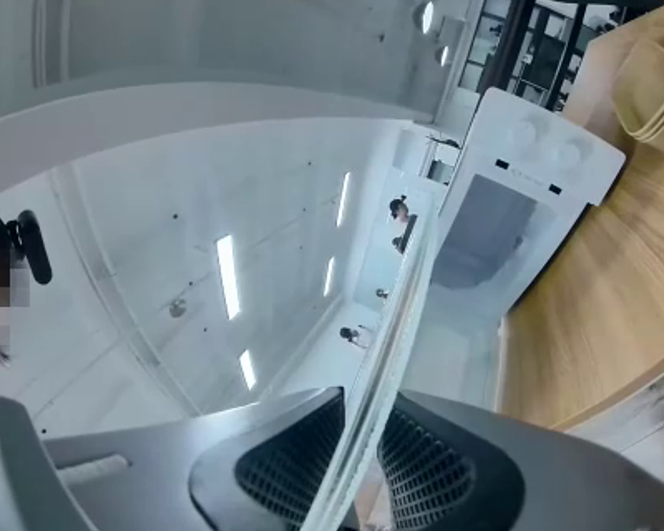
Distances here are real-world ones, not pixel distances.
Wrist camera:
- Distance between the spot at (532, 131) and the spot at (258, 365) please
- 5.82 metres.
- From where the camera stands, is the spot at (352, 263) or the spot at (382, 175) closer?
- The spot at (382, 175).
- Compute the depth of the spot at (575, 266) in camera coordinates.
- 0.30 metres.
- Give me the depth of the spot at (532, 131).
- 0.26 metres.
